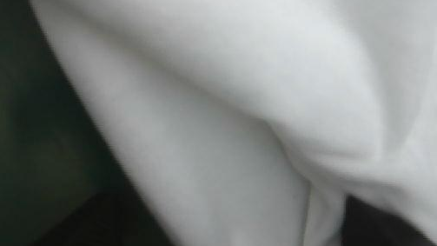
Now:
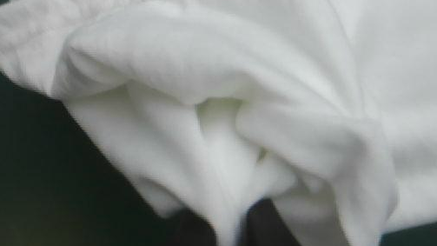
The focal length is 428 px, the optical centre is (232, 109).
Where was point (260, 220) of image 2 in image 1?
on the gripper
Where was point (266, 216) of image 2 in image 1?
on the gripper
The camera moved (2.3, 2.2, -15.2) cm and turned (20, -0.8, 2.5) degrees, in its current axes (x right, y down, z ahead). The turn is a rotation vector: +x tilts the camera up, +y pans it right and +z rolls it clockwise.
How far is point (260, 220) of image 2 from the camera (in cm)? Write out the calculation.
Same point in image 1: it moves with the camera, so can't triangulate
Depth by eye: about 9.8 cm
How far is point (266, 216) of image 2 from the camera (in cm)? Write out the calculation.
Same point in image 1: it moves with the camera, so can't triangulate
Depth by eye: about 10.0 cm
